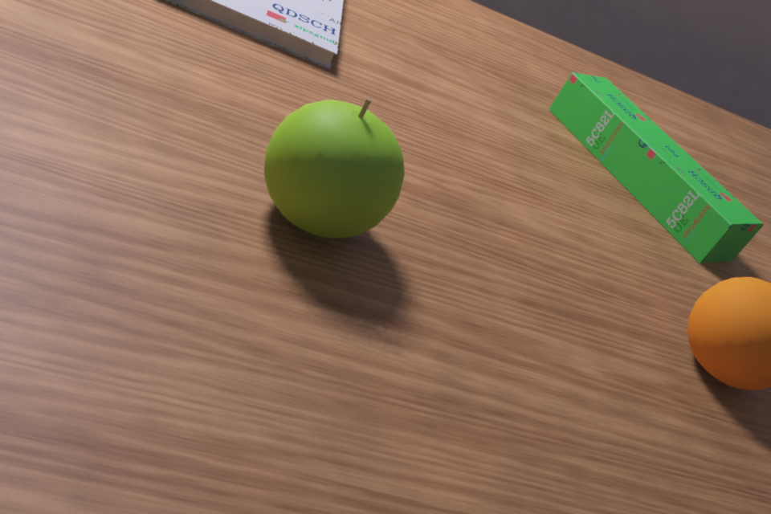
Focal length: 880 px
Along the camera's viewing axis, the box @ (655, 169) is 25.4 inches out.
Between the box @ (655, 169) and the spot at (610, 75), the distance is 10.0 inches.
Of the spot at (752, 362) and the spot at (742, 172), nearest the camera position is the spot at (752, 362).
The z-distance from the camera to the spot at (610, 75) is 34.2 inches.
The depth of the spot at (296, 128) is 16.2 inches.
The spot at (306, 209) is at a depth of 16.2 inches.
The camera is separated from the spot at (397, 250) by 18.4 inches.
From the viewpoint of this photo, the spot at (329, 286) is 16.4 inches away.
